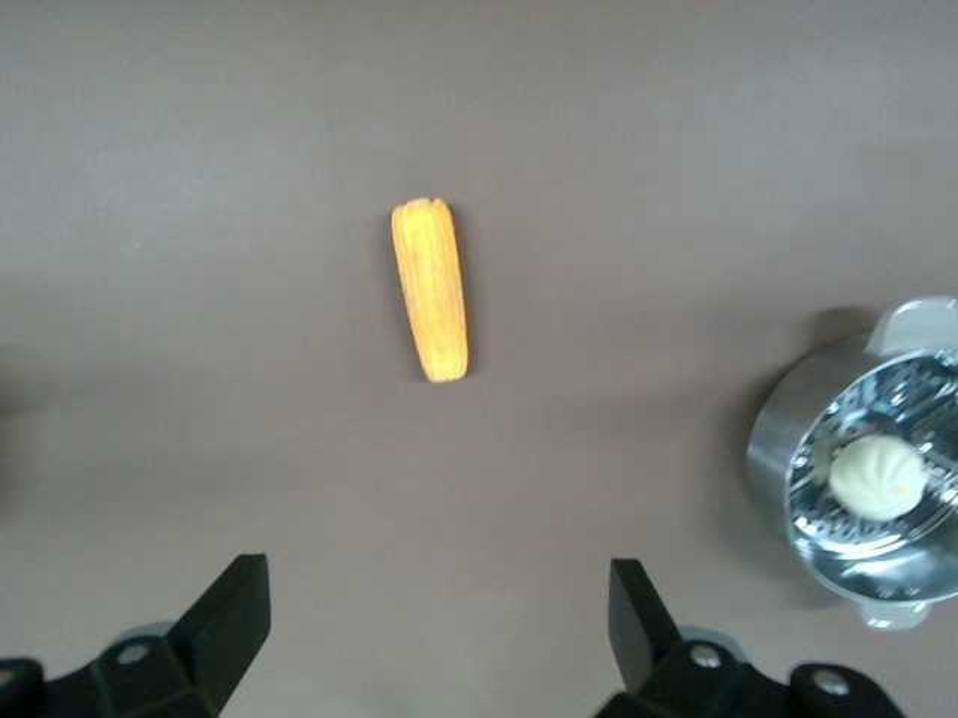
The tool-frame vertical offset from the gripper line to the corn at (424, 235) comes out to 12.5 cm up.
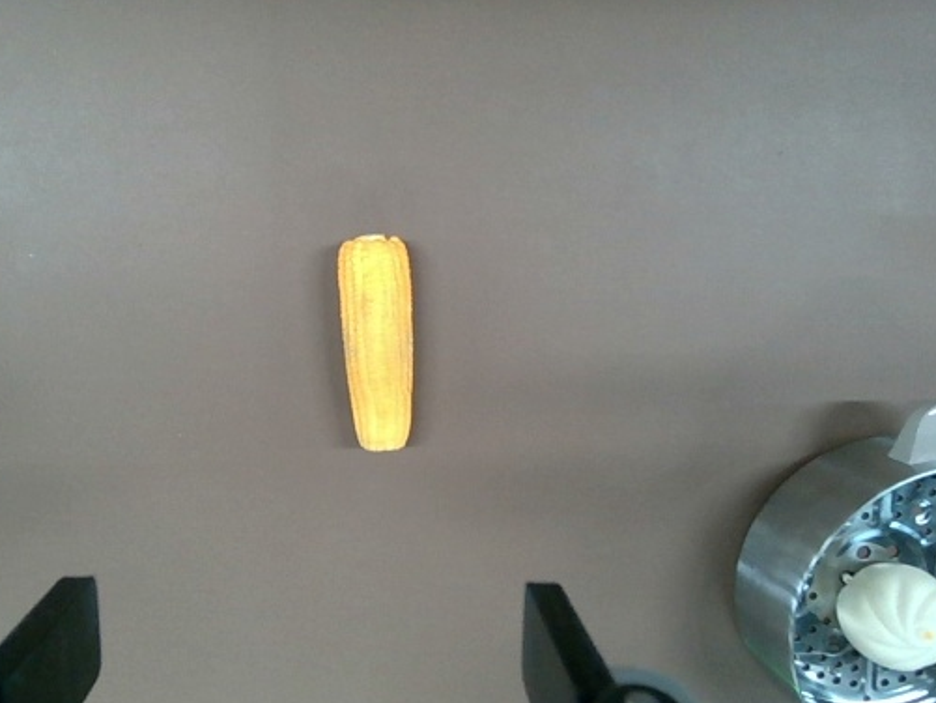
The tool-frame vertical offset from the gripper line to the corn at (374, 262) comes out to 7.1 cm up.
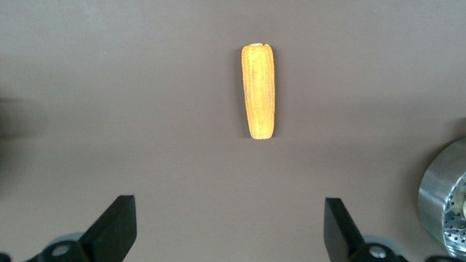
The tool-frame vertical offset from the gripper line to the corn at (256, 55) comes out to 7.1 cm up.
